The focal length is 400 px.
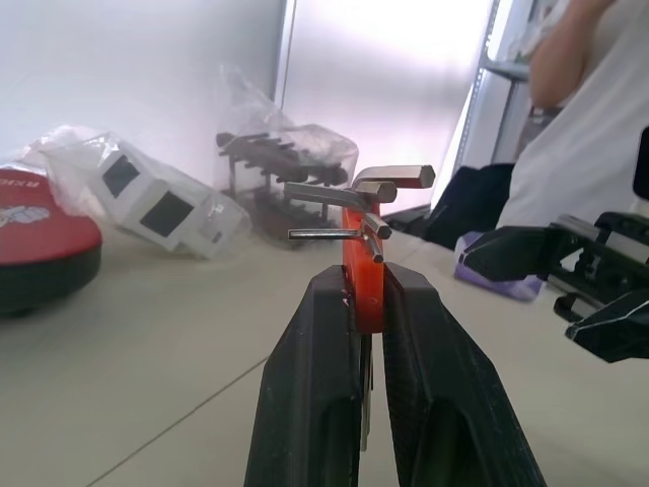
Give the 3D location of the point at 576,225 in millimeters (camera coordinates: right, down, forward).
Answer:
(133, -10, 209)

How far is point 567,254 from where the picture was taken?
21.2 centimetres

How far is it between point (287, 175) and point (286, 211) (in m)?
0.05

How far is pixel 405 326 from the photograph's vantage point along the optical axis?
7.1 cm

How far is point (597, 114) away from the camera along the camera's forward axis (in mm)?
697

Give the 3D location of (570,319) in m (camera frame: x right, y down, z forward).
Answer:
(0.132, 0.039, 0.213)

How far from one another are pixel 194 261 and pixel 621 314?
44.3 cm

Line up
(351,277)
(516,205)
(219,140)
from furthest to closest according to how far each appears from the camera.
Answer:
(516,205)
(219,140)
(351,277)

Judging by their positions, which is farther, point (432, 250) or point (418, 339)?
point (432, 250)

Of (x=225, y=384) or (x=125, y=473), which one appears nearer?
(x=125, y=473)

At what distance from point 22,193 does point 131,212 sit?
0.12m

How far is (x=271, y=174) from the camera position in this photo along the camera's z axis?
56.7 cm

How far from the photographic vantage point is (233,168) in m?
0.61

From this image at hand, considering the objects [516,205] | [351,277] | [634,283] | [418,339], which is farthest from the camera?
[516,205]

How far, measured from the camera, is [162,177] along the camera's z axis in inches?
17.03

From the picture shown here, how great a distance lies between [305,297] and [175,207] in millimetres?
399

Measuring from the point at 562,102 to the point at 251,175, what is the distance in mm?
663

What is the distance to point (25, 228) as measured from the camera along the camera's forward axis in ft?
1.21

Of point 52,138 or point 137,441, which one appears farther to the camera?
point 52,138

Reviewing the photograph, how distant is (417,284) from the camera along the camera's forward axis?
8.0cm

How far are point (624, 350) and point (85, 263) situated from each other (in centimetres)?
40.0

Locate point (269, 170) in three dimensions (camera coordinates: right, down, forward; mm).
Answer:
(-76, -105, 568)

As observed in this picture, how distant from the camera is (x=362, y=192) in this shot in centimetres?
8.8
